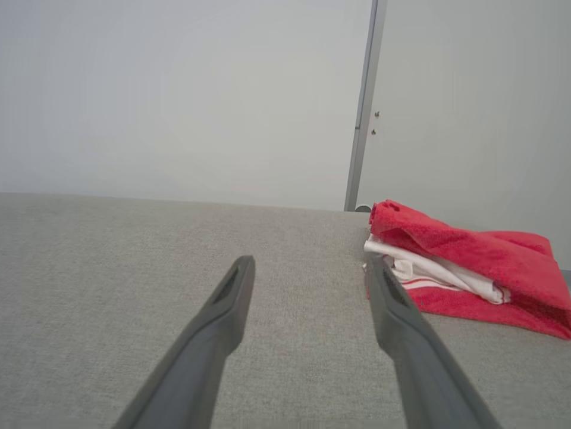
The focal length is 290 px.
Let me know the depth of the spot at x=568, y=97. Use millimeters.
The depth is 621 millimeters.
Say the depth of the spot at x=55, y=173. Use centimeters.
70.6 centimeters or so.
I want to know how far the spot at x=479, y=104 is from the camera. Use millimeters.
It's roughly 641 millimeters from the lens.
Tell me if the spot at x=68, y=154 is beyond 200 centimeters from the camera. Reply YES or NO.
NO
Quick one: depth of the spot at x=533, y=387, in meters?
Maybe 0.197 meters.
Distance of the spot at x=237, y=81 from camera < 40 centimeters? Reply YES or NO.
NO
